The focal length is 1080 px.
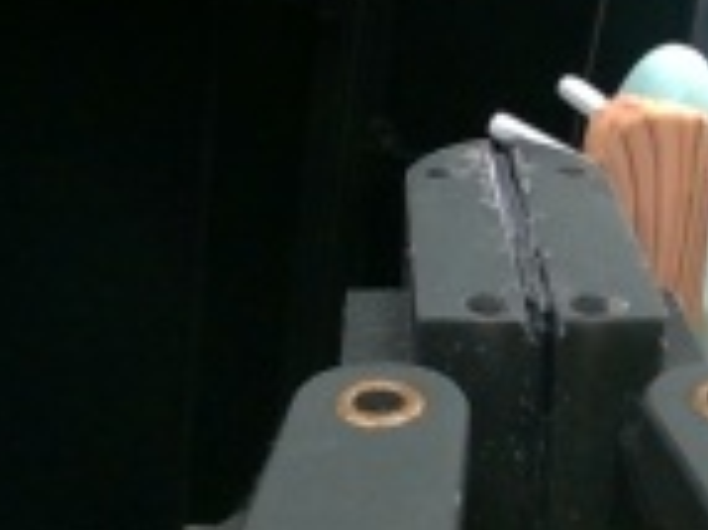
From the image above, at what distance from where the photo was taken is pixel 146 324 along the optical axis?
140.6 cm

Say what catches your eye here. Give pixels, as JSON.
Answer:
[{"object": "wooden-handled utensil", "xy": [651, 190]}]

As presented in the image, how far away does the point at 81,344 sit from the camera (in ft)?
4.421

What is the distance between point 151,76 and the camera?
1.286 m

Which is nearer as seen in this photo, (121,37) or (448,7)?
(121,37)

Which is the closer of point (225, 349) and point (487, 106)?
point (487, 106)

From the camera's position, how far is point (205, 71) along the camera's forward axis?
133.7cm

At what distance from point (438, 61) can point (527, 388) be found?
1.353 meters

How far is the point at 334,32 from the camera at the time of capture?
1.392m

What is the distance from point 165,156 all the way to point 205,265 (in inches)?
6.52

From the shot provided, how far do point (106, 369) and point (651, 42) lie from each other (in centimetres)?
82.0

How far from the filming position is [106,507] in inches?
57.59

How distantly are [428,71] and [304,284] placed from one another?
13.54 inches

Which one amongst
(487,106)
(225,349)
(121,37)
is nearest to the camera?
(121,37)

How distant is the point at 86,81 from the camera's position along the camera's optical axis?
1.232 metres

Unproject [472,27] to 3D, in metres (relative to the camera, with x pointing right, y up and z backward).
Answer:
(0.154, 0.306, -1.362)

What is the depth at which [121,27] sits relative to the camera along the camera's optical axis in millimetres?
1236

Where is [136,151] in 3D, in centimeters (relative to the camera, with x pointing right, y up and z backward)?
(-25.9, 13.8, -130.8)
